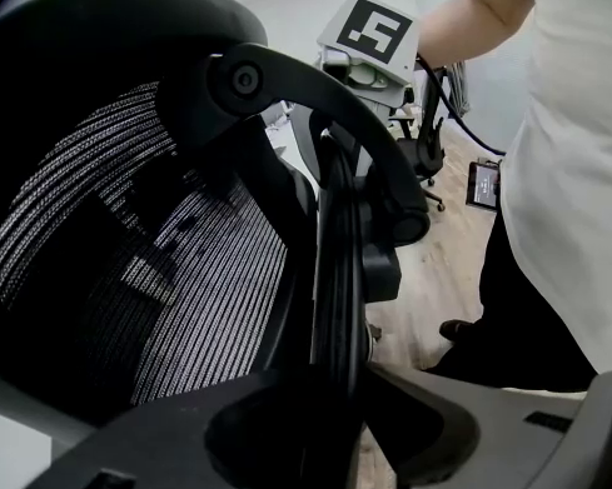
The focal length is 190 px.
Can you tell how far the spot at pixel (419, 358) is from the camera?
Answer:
Approximately 32.0 inches.
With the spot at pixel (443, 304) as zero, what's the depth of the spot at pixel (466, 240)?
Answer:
The spot at pixel (466, 240) is 7.8 inches farther back.
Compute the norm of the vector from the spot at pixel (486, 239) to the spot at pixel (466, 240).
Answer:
The distance is about 6.8 inches.
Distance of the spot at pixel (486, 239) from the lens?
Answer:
Estimated at 41.7 inches.
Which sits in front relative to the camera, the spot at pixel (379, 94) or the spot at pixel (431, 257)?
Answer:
The spot at pixel (379, 94), I think.
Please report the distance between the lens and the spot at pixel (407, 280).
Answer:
The camera is 45.2 inches from the spot at pixel (407, 280).
